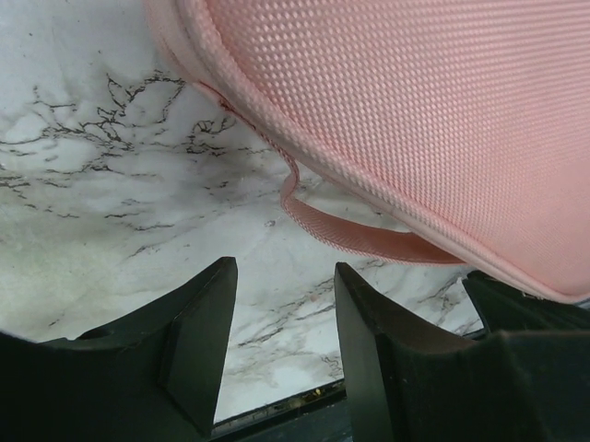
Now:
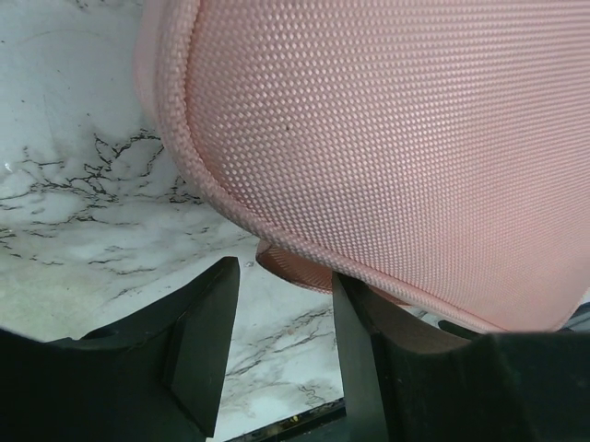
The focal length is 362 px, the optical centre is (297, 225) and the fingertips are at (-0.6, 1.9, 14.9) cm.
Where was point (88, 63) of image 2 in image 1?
out of view
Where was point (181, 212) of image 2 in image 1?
[198, 164]
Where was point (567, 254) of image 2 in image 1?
out of view
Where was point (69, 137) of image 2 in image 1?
[80, 77]
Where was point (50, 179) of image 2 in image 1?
[62, 123]
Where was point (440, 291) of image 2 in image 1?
[480, 228]
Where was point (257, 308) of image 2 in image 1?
[279, 272]
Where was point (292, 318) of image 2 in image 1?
[315, 283]
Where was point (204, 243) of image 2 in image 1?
[223, 199]
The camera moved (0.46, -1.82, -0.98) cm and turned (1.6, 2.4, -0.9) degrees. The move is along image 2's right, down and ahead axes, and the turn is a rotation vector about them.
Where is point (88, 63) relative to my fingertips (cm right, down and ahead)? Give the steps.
In image 1: out of view, so can't triangulate
Depth by eye ≈ 13.4 cm
Right of the camera = (x - centre x) · depth / focal length = (88 - 297) · 13.4 / 362 = -7.7 cm
Down from the camera = (y - centre y) · depth / focal length = (63 - 225) · 13.4 / 362 = -6.0 cm
From the fingertips = (right, down, depth) - fingertips = (-7.7, -6.0, 13.4) - (-0.6, 1.9, 14.9) = (-7.1, -7.9, -1.5) cm
Between the fingers? no
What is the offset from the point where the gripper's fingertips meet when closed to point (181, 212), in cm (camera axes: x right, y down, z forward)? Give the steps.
In image 1: (198, 164)
Lens distortion: small
Corrected for the turn = (198, 164) rotated by (-1.6, -2.4, 0.9) degrees = (183, 172)
Shift in y = 172 - 212 = -40 px
Pixels from centre = 172 - 225 = -53 px
Depth = (focal length · move down - pixels from centre · move ahead) / shift = (362 · (-1.82) - (-53) · (-0.98)) / (-40) = (-658.84 - 51.94) / (-40) = -710.78 / (-40) = 17.8 cm
Right of the camera = (x - centre x) · depth / focal length = (181 - 297) · 17.8 / 362 = -5.7 cm
Down from the camera = (y - centre y) · depth / focal length = (212 - 225) · 17.8 / 362 = -0.6 cm
From the fingertips = (right, down, depth) - fingertips = (-5.7, -0.6, 17.8) - (-0.6, 1.9, 14.9) = (-5.1, -2.5, 2.9) cm
Between the fingers? no
